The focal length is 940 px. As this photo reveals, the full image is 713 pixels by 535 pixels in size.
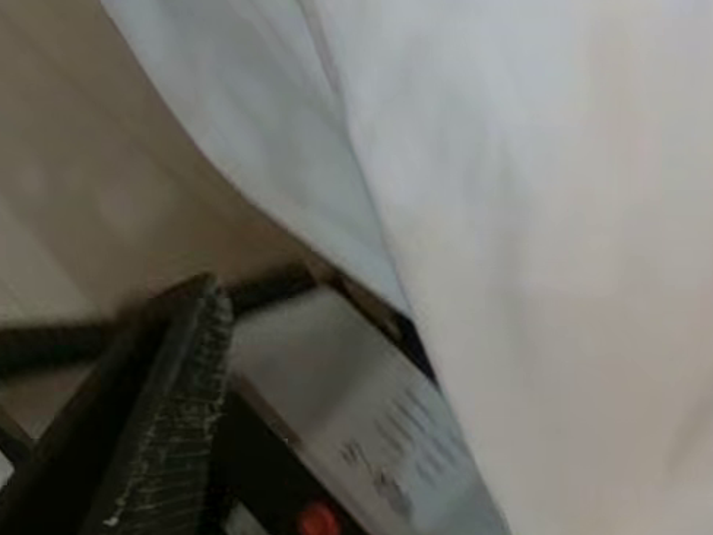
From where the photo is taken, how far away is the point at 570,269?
20.7 cm

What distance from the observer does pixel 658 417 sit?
0.20 metres

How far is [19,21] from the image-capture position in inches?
42.61

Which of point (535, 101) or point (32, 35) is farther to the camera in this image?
point (32, 35)

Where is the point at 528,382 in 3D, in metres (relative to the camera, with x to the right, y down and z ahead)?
(0.039, 0.026, 0.209)

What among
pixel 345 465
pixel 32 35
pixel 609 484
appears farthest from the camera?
pixel 32 35

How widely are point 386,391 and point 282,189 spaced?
215 millimetres

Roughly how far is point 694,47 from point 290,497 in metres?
0.53

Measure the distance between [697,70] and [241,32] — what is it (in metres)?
0.30

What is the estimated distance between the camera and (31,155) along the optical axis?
40.80 inches

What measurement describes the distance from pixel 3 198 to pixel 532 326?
36.08 inches

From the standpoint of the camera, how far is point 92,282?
98.4 centimetres

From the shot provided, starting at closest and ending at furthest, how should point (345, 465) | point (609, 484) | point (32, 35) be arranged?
1. point (609, 484)
2. point (345, 465)
3. point (32, 35)

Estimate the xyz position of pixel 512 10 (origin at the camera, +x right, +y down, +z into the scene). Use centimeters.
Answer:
(3.6, -5.8, 21.9)

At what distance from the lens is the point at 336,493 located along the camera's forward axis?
67.9 centimetres

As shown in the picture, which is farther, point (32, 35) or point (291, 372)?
point (32, 35)

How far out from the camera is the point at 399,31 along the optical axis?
0.23m

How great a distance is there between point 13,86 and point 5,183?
0.11 meters

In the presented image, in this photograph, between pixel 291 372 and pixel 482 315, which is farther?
pixel 291 372

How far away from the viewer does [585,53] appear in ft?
0.70

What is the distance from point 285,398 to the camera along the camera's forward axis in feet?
2.34

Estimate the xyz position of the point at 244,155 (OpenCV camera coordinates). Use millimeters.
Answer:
(-62, -63, 563)

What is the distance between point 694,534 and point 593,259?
65 mm
